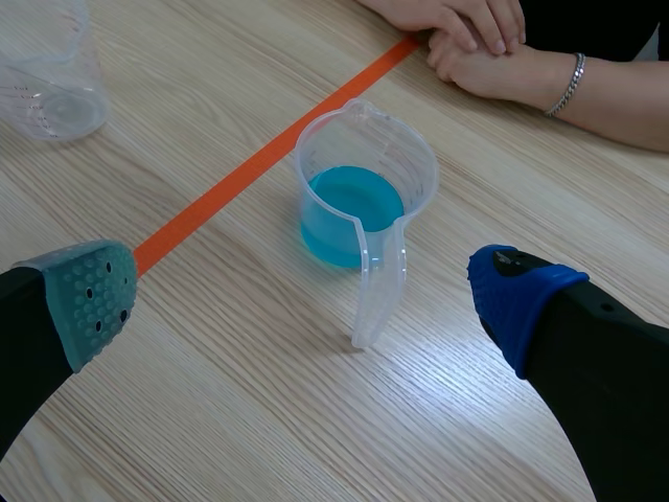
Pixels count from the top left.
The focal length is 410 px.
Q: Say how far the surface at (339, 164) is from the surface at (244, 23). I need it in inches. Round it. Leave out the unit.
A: 10
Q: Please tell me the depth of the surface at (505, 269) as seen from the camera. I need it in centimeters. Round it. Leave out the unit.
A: 10
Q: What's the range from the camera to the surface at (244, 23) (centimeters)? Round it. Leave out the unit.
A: 44
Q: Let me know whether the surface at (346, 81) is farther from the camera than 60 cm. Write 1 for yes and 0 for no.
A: 0
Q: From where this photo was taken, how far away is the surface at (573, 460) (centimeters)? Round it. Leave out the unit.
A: 27
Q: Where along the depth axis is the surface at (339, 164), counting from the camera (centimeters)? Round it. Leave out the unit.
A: 31
